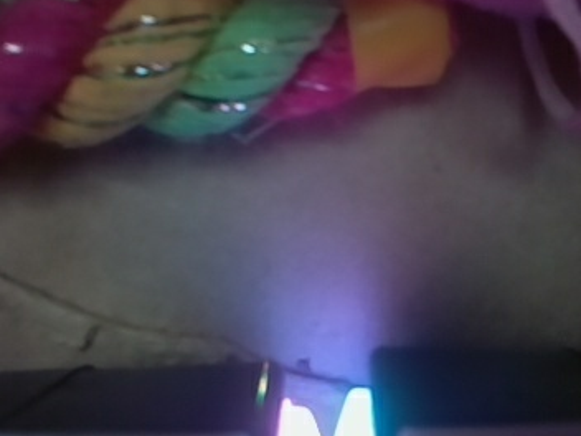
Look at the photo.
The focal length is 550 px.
point column 253, row 342 z-depth - 7 cm
point column 325, row 208 observed depth - 6 cm
range to point column 446, row 52 - 5 cm
